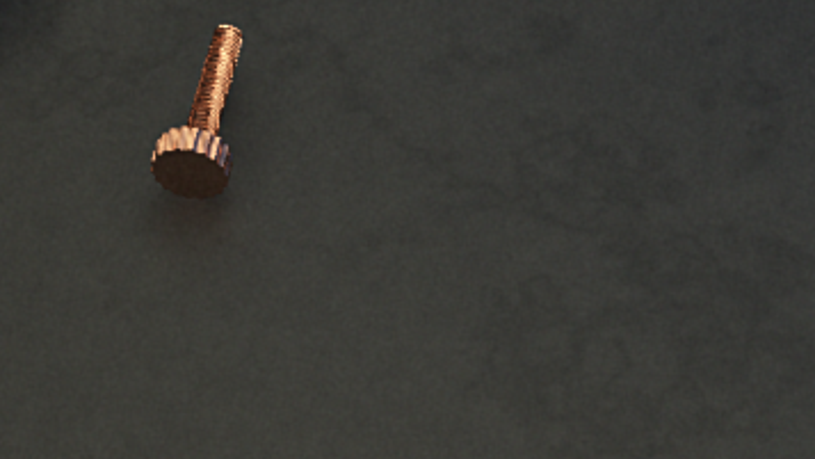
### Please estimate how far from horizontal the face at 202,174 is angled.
90°

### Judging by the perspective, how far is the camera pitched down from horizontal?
52°

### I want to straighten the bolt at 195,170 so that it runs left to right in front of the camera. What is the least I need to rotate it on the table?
82°

